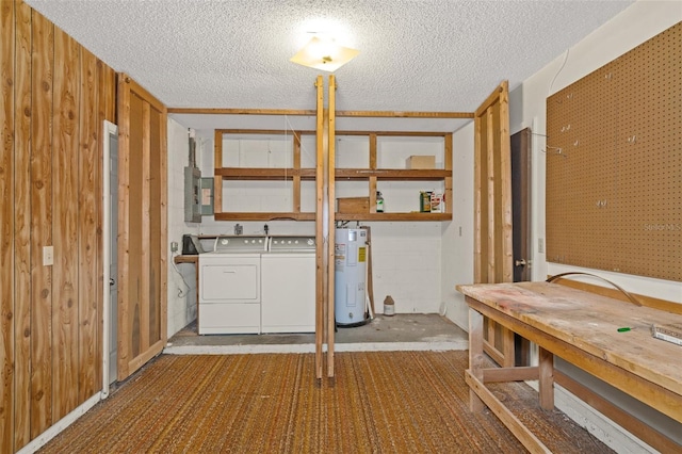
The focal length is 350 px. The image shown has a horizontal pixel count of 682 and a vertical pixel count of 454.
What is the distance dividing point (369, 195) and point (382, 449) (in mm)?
2918

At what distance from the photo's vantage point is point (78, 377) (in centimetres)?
224

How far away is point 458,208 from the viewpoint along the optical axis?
4105 millimetres

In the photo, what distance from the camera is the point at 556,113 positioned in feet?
7.84

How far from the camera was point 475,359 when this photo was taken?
229 centimetres

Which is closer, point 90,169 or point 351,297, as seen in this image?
point 90,169

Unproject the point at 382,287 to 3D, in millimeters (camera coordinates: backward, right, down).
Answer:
(-4617, 544, 799)

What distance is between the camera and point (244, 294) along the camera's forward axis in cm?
369

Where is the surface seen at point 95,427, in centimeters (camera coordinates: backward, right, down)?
(-217, -153, 125)

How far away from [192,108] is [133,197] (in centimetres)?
110

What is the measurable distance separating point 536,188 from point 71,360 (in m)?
3.39

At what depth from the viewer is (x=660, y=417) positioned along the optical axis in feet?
5.47

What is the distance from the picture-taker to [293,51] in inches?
92.7

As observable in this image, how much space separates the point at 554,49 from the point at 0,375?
12.0 feet

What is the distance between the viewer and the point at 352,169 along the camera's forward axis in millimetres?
4148

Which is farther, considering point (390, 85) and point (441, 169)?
point (441, 169)

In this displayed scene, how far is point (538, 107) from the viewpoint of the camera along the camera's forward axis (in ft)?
8.58

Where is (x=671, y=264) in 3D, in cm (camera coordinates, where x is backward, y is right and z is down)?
(-161, 153, 17)

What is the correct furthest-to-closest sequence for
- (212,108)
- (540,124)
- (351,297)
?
(351,297) > (212,108) > (540,124)

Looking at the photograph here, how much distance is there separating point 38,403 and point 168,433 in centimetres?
71

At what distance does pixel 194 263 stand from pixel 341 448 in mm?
2814

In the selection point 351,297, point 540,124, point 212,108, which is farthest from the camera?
point 351,297
